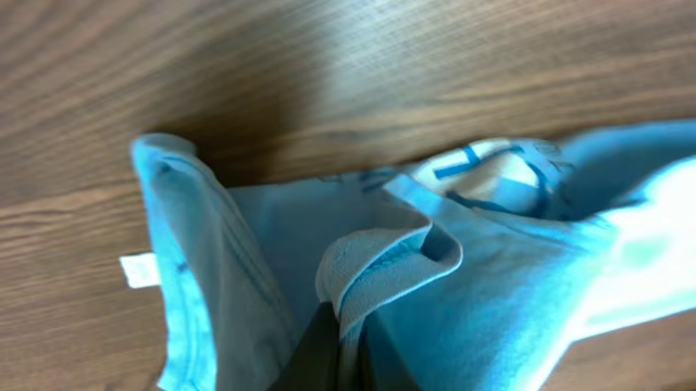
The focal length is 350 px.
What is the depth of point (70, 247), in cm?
24.0
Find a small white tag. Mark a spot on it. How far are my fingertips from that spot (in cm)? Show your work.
Where the fingertips would meet: pixel (345, 321), depth ≈ 9.5 cm
Small white tag: pixel (138, 264), depth ≈ 25.0 cm
Ahead = object depth − fingertip depth = 25.0 − 9.5 = 15.5 cm
Right of the fingertips ≈ -14.9 cm
Down from the fingertips ≈ 1.5 cm
Straight-line distance = √(ahead² + right² + down²) = √(15.5² + (-14.9)² + 1.5²) = 21.6 cm
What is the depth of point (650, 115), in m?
0.244
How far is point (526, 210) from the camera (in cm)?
25.0
